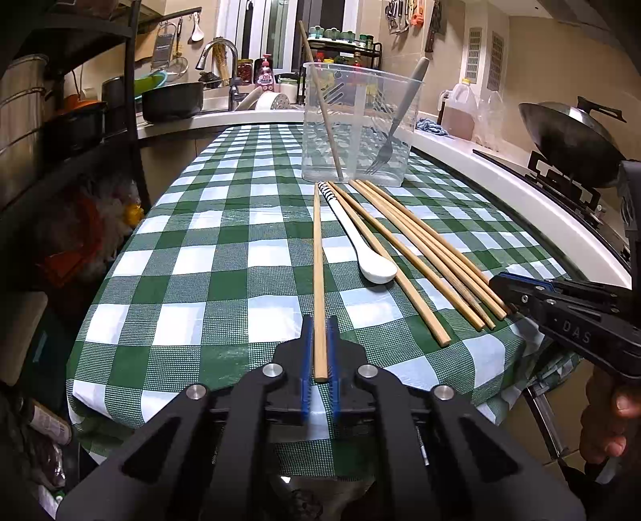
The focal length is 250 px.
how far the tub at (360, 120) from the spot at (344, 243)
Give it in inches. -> The vector from the tub at (360, 120) to the spot at (344, 243) has a length of 6.9 inches.
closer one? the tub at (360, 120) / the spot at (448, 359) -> Of the spot at (448, 359) and the tub at (360, 120), the one nearer the lens is the spot at (448, 359).
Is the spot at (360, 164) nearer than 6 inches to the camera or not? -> no
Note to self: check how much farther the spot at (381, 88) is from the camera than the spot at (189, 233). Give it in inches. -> The depth gap between the spot at (189, 233) and the farther spot at (381, 88) is 1.8 inches.
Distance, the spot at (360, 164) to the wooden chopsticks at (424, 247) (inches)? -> Measured point to point, the spot at (360, 164) and the wooden chopsticks at (424, 247) are 6.2 inches apart.
